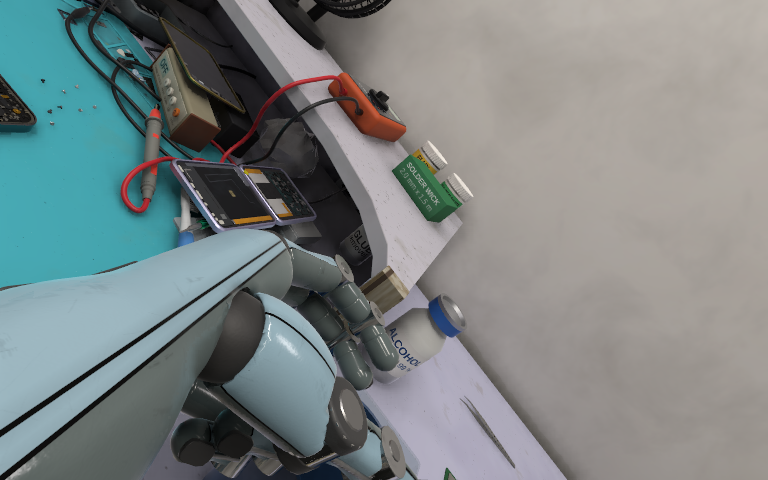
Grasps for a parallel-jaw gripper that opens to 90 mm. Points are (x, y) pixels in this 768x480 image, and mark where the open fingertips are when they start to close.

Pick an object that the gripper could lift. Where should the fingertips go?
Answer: [[116, 124], [177, 157]]

